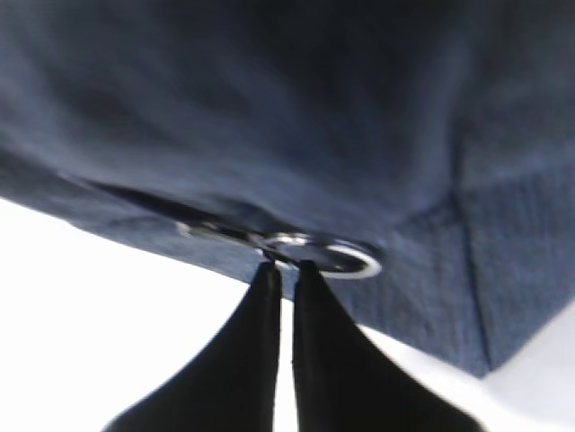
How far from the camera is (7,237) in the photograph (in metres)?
0.280

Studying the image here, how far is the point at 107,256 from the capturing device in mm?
236

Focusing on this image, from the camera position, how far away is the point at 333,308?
9.2 cm

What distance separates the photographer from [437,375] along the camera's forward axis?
147mm

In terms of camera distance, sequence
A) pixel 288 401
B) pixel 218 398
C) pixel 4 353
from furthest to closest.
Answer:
pixel 4 353, pixel 288 401, pixel 218 398

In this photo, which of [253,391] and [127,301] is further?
[127,301]

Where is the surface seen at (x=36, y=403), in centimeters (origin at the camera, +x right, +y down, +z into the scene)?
(-12.8, 10.3, 22.4)

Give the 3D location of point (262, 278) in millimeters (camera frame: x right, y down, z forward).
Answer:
(-6, 19, 105)

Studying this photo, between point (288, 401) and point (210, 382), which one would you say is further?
point (288, 401)

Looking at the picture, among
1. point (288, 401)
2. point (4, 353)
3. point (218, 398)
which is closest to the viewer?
point (218, 398)

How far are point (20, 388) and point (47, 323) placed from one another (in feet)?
0.114

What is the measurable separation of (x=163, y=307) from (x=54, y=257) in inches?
3.54

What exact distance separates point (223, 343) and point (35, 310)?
215mm

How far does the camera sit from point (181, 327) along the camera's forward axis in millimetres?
200

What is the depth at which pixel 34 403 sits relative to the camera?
8.86 inches

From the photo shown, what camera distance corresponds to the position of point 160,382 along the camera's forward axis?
0.196m

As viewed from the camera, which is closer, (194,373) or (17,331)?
(194,373)

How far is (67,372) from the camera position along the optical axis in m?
0.222

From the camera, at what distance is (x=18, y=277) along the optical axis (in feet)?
0.861

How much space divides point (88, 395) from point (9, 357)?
6.8 centimetres

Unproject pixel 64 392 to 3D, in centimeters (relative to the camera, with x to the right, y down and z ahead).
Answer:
(-11.1, 9.5, 21.8)

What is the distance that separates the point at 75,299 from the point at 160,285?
0.057 meters
